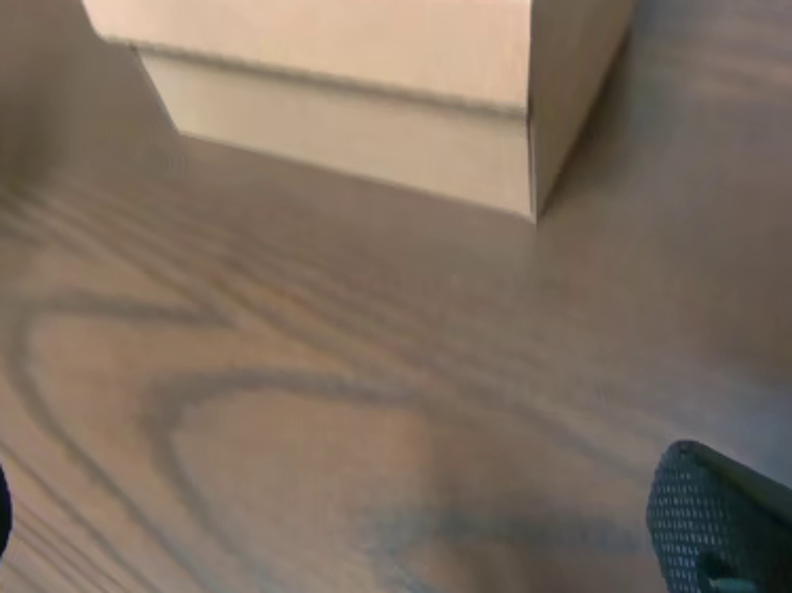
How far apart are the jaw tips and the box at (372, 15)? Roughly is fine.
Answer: The fingertips are 17 centimetres from the box at (372, 15).
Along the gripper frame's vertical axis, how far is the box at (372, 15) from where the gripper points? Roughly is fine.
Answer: The gripper's vertical error to the box at (372, 15), expressed in its own frame, is 5 centimetres up.
